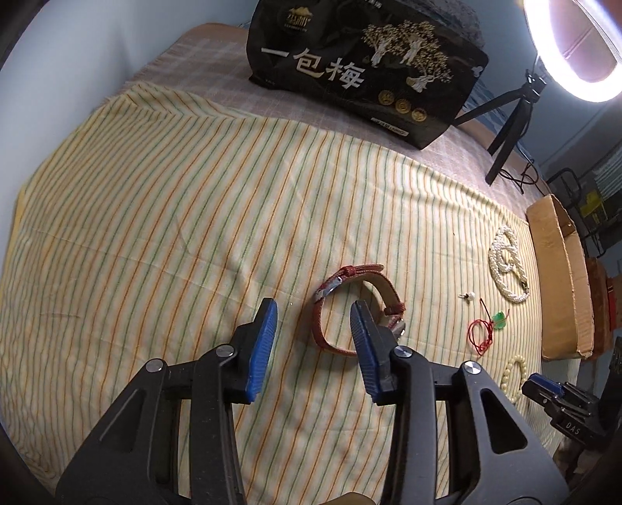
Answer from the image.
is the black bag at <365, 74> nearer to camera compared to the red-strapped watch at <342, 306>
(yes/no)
no

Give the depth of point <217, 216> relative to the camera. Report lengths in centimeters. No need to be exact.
15 centimeters

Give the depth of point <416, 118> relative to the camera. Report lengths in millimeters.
216 millimeters

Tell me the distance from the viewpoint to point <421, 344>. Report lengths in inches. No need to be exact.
6 inches

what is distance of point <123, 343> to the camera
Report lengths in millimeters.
104 millimeters

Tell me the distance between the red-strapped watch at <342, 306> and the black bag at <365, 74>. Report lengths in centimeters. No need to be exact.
22 centimeters

